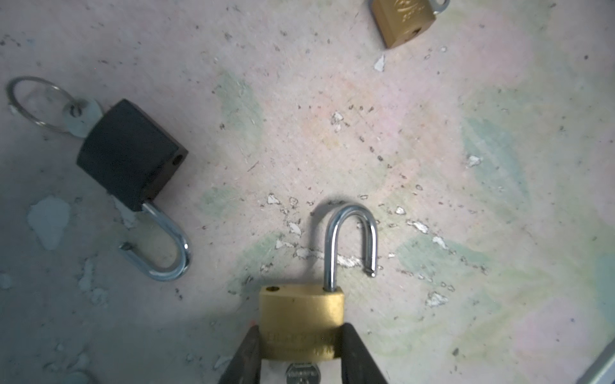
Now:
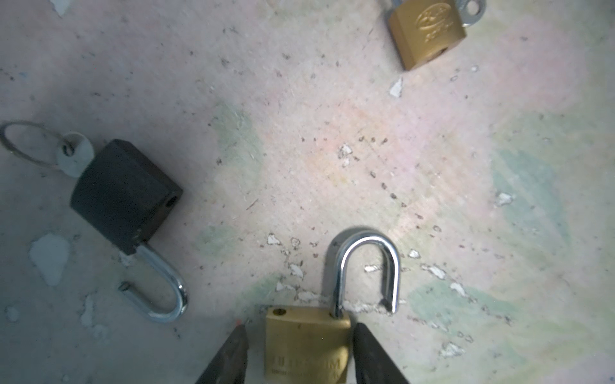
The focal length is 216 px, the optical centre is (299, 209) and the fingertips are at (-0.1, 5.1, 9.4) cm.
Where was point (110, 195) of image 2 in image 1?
[119, 151]
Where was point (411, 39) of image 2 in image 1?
[391, 20]
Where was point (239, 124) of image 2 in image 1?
[241, 92]
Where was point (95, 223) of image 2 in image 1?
[102, 179]
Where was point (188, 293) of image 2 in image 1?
[191, 253]
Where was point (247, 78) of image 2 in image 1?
[248, 51]
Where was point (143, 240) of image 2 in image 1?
[148, 198]
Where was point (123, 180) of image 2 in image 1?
[131, 137]
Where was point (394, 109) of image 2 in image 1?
[378, 82]
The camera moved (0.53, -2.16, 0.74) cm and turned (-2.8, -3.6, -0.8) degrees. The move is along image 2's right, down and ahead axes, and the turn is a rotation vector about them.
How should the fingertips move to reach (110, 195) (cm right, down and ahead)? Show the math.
In image 1: (119, 151)
Lens distortion: small
Without the rotation = (119, 151) rotated by (2.8, 3.6, 0.8) degrees = (139, 140)
Parallax in y = 140 − 195 = -55 px
Pixels from centre = 140 − 209 = -69 px
Depth = (focal length × move down − pixels from centre × move ahead) / parallax = (216 × (-2.16) − (-69) × 0.74) / (-55) = (-466.56 − (-51.06)) / (-55) = -415.5 / (-55) = 7.6 cm
Right of the camera = (x − centre x) × depth / focal length = (110 − 299) × 7.6 / 216 = -6.6 cm
Down from the camera = (y − centre y) × depth / focal length = (195 − 209) × 7.6 / 216 = -0.5 cm
From the fingertips = (right, down, depth) − fingertips = (-6.6, -0.5, 7.6) − (-0.1, 5.1, 9.4) = (-6.5, -5.6, -1.8) cm
Would the fingertips close on that exact spot? no
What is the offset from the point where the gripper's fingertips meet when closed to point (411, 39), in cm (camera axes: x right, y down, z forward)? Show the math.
In image 1: (391, 20)
Lens distortion: small, but non-square pixels can throw off triangulation
Estimated depth ≈ 7.9 cm
Right of the camera ≈ 4.1 cm
Down from the camera ≈ -5.9 cm
From the fingertips = (right, down, depth) − fingertips = (4.1, -5.9, 7.9) − (-0.1, 5.1, 9.4) = (4.2, -11.0, -1.5) cm
Would the fingertips close on that exact spot? no
